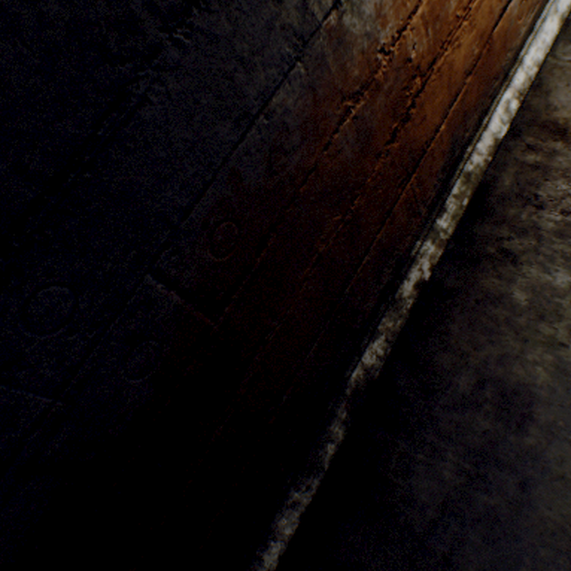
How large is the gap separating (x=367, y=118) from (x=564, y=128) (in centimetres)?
159

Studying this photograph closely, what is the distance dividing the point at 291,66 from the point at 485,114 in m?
1.79

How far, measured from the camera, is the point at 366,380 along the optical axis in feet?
7.89

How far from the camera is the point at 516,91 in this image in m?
2.70

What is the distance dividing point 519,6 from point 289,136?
195cm

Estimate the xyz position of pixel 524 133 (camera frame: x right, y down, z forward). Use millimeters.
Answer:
(1351, -875, 2676)

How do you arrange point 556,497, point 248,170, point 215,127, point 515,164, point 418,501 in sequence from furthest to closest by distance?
point 515,164 > point 418,501 > point 556,497 > point 248,170 > point 215,127

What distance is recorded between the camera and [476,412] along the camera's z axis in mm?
2243

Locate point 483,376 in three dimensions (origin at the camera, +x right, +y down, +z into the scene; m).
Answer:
(0.89, 0.39, 2.29)

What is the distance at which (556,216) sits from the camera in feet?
7.99

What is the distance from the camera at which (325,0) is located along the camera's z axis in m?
1.23

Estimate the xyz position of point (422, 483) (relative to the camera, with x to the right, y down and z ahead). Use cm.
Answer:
(58, 82, 222)

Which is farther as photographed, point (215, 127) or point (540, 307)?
point (540, 307)

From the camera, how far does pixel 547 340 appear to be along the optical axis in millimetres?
2244

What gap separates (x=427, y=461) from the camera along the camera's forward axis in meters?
2.24

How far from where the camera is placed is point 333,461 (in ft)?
7.77

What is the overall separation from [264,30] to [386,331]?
1.67 metres

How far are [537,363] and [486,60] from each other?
1472mm

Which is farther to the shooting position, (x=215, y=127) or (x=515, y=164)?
(x=515, y=164)

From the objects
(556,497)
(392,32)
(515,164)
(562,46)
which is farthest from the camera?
(562,46)

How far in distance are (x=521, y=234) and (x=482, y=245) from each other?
0.62ft

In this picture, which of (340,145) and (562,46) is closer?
(340,145)

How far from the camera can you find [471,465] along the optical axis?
2175 mm
